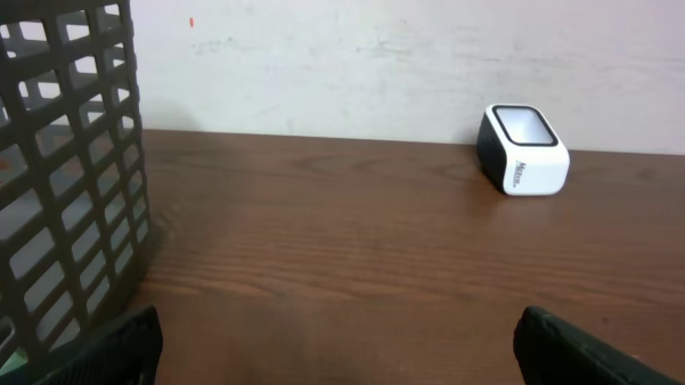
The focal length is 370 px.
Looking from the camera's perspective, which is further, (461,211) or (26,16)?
(461,211)

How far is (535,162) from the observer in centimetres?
46.9

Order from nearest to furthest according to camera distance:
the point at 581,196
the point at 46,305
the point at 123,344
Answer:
the point at 123,344 < the point at 46,305 < the point at 581,196

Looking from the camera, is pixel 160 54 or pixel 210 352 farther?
pixel 160 54

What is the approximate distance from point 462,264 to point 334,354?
0.165 m

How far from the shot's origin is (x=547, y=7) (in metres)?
0.530

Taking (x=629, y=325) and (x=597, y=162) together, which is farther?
(x=597, y=162)

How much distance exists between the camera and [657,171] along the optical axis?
0.589 m

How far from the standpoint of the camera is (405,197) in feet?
1.552

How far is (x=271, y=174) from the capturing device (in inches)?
19.69

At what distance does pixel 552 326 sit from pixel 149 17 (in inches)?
24.17

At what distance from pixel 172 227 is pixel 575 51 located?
614mm

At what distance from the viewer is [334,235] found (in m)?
0.399

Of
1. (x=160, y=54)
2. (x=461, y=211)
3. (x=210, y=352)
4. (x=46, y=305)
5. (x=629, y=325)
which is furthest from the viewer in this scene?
(x=160, y=54)

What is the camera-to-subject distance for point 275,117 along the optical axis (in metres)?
0.605

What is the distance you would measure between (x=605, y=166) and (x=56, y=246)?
0.704 metres

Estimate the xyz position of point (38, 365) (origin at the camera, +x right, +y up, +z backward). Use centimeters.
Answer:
(-5.3, -3.0, -6.3)

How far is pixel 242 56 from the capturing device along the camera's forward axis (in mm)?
554

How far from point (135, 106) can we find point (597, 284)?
1.439 ft

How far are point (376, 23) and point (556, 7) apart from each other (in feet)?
0.847

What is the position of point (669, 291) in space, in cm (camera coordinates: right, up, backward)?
(31.6, -9.5, -35.7)

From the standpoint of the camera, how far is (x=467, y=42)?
55.2 cm

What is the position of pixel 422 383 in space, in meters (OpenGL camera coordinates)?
(0.057, -0.136, -0.261)
